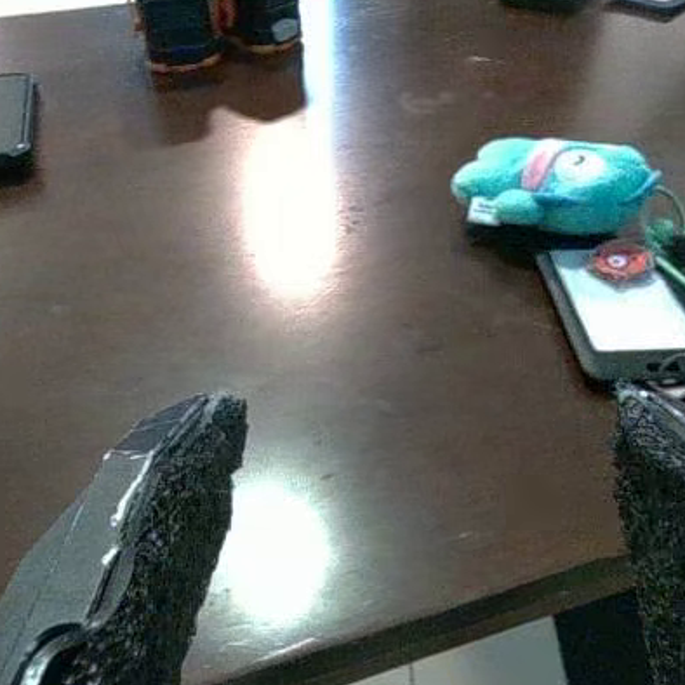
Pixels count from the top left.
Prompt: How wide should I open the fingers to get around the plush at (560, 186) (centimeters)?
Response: About 4.7 cm.

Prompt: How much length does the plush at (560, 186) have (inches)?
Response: About 3.8 in.

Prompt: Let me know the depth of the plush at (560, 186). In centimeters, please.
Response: About 34.4 cm.

